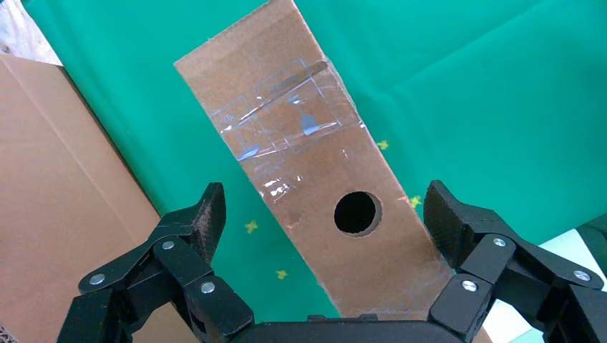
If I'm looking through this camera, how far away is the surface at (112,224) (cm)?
28.5 centimetres
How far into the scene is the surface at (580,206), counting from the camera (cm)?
36.4 centimetres
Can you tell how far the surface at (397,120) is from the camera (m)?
0.348 metres
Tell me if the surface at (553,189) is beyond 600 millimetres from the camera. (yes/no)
no
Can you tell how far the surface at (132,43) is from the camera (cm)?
33.0 centimetres
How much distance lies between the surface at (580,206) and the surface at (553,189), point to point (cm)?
4.2 centimetres
